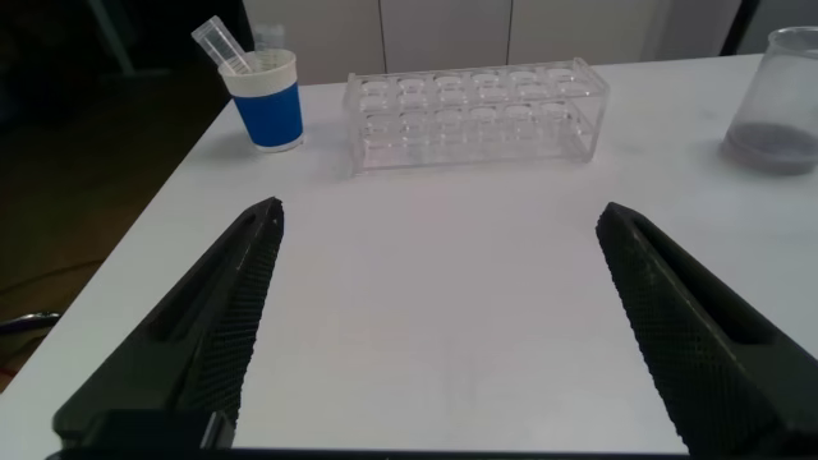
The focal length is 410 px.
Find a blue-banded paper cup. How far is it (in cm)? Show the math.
Location: (262, 90)
Opposite edges: (259, 72), (283, 150)
Span in pixels = √((283 − 259)² + (150 − 72)²) = 82 px
Real span ≈ 8.8 cm
Depth = focal length × real span ÷ span in pixels = 410 × 8.8 ÷ 82 = 44.0 cm
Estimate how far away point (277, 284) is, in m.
0.308
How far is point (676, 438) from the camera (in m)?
0.208
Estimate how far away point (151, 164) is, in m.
2.024
